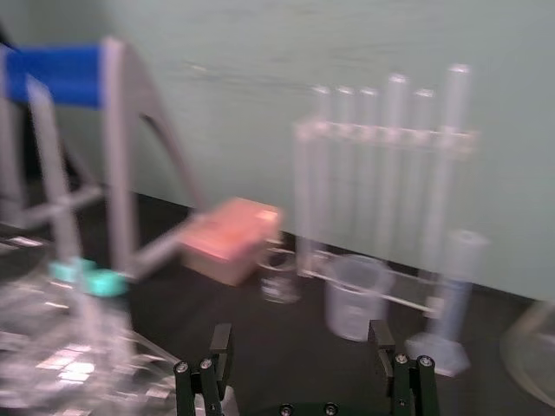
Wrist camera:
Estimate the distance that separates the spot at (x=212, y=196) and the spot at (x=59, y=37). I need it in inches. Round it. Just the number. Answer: 26
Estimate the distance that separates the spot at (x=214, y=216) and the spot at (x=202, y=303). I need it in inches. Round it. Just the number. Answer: 5
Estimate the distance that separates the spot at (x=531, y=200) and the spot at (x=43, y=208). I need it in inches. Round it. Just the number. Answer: 33
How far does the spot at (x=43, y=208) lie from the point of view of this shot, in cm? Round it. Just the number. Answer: 60
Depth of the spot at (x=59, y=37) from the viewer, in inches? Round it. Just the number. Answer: 40
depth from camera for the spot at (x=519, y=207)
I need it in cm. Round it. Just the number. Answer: 57
